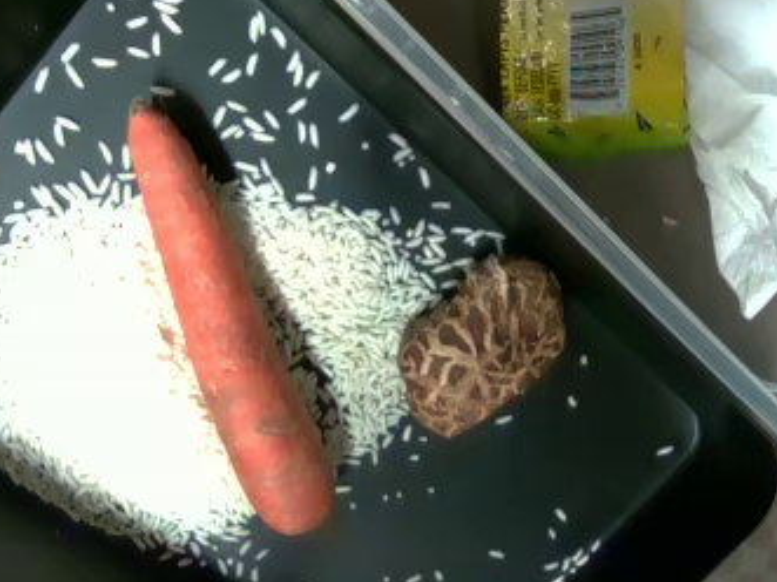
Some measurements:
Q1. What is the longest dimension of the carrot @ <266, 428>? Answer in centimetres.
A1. 13.2

